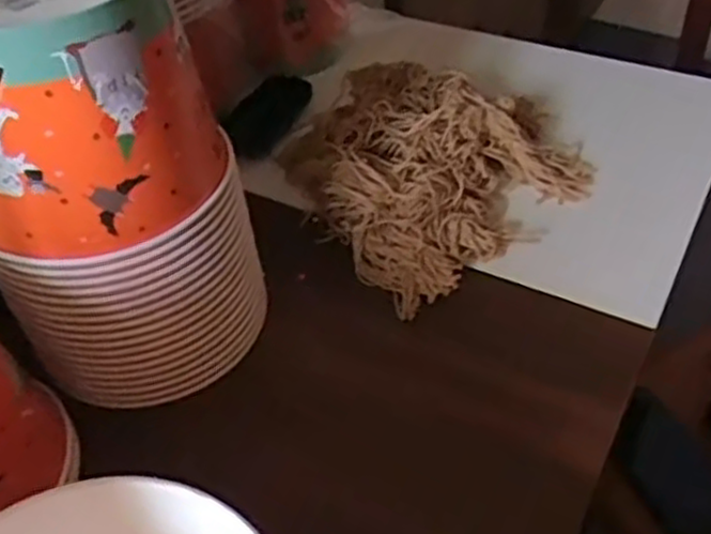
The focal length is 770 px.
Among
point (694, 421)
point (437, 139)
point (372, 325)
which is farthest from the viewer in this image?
point (694, 421)

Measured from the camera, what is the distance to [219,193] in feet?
1.580

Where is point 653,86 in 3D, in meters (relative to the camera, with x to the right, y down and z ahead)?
(0.330, -0.200, 0.841)

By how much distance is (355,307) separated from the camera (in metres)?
0.573

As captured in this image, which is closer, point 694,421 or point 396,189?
point 396,189

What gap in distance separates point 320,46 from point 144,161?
43.1cm

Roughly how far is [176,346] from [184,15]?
0.919 feet

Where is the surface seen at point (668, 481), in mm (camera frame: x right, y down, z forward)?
(302, 206, 750)

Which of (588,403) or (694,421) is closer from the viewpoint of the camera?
(588,403)

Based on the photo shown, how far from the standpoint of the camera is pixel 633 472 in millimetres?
752

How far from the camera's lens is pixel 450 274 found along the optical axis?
1.890 feet

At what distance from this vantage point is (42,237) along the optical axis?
1.401ft

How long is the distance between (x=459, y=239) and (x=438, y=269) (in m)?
0.034

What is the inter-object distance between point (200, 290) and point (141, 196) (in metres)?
0.087

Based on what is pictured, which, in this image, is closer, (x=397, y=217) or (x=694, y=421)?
(x=397, y=217)

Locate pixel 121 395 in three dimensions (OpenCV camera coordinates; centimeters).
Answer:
(-15.7, 8.6, 52.8)

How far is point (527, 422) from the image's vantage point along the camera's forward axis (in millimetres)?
498

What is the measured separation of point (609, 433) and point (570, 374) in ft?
0.159

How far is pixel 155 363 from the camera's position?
0.521 metres

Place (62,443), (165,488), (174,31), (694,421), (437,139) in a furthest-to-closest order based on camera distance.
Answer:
(694,421), (437,139), (62,443), (174,31), (165,488)

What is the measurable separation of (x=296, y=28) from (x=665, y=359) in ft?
1.720

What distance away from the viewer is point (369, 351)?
0.546 metres

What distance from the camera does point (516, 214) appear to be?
64.8 centimetres
